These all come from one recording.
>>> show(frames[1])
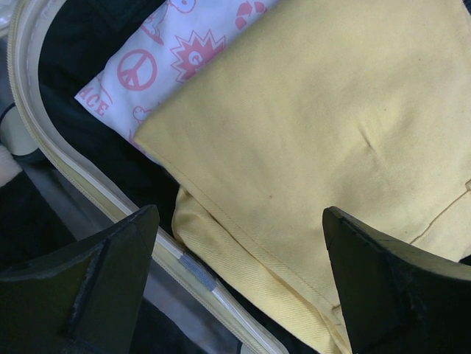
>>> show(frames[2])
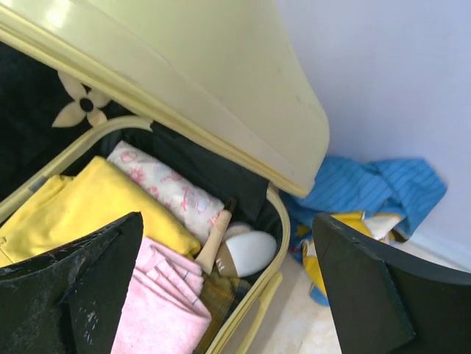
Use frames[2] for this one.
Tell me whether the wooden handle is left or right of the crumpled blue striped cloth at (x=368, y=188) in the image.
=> left
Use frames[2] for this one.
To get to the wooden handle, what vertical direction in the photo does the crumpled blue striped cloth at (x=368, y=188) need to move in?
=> down
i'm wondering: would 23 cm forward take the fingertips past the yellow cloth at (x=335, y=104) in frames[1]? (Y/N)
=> Y
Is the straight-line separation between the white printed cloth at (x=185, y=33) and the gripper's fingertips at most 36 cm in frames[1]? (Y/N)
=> Y
